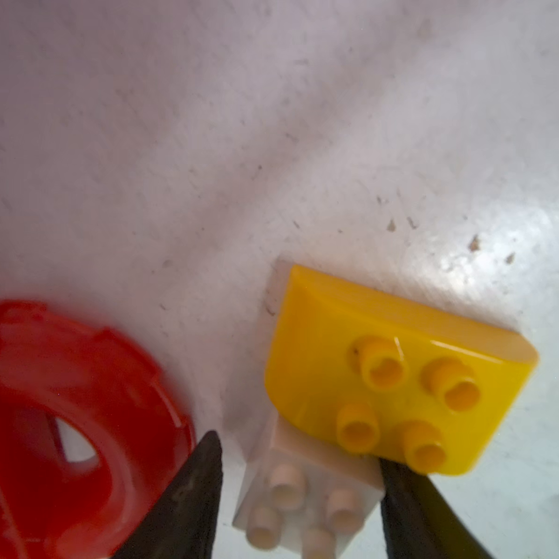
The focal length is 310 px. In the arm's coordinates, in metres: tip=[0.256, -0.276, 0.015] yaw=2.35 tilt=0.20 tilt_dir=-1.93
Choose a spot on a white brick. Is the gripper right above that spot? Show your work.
White brick: at (305, 504)
Going straight down, the gripper lands at: (293, 451)
Error right in the image ≈ 0.004 m
Error up in the image ≈ 0.004 m
Image right, in the arm's axes = (cos(yaw), sin(yaw)) = (cos(2.35), sin(2.35)) = (-0.703, 0.711)
Image up, in the arm's axes = (-sin(yaw), cos(yaw)) = (-0.711, -0.703)
Move = error right × image right + error up × image up = 0.004 × (-0.703, 0.711) + 0.004 × (-0.711, -0.703) = (-0.006, 0.000) m
New position = tip + move = (0.256, -0.276) + (-0.006, 0.000) = (0.250, -0.276) m
Distance to move = √((-0.006)² + 0.000²) = 0.006 m
Lined up (within 0.02 m)? 0.006 < 0.02, so yes
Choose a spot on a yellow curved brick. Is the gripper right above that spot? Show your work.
Yellow curved brick: at (391, 372)
Going straight down, the gripper lands at: (293, 451)
Error right in the image ≈ 0.022 m
Error up in the image ≈ 0.038 m
Image right, in the arm's axes = (cos(yaw), sin(yaw)) = (cos(2.35), sin(2.35)) = (-0.703, 0.711)
Image up, in the arm's axes = (-sin(yaw), cos(yaw)) = (-0.711, -0.703)
Move = error right × image right + error up × image up = 0.022 × (-0.703, 0.711) + 0.038 × (-0.711, -0.703) = (-0.042, -0.011) m
New position = tip + move = (0.256, -0.276) + (-0.042, -0.011) = (0.214, -0.287) m
Distance to move = √((-0.042)² + (-0.011)²) = 0.043 m
Lined up (within 0.02 m)? 0.043 ≥ 0.02, so no
